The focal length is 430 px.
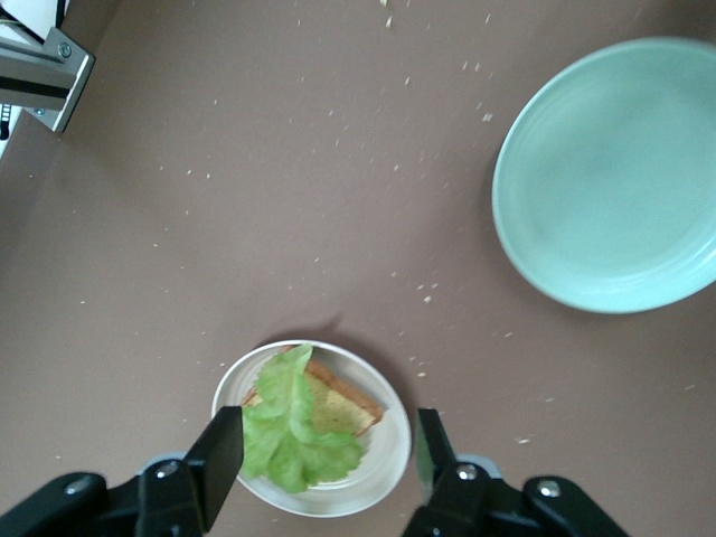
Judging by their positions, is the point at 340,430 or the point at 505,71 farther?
the point at 340,430

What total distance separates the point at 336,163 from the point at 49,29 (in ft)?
0.91

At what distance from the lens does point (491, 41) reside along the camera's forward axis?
33.1cm

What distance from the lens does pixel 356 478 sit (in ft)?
1.45

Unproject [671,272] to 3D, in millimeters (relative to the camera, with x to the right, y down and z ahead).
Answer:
(248, 2, 342)

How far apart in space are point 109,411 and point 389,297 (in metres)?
0.35

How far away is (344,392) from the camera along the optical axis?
0.40 m

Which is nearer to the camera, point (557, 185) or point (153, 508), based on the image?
point (153, 508)

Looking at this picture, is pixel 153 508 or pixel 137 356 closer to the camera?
pixel 153 508

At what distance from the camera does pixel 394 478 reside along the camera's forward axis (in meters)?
0.42

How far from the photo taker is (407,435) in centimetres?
40.6

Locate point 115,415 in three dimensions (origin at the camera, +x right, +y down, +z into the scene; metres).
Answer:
(-0.277, 0.164, 0.485)

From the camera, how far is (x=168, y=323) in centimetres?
44.3

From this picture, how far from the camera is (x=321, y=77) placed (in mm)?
357

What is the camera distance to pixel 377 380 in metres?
0.41

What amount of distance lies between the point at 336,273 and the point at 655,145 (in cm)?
27.6

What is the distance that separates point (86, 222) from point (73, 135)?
8.2cm

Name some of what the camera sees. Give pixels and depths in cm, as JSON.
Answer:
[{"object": "mint-green plate", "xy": [609, 167], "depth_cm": 33.6}]
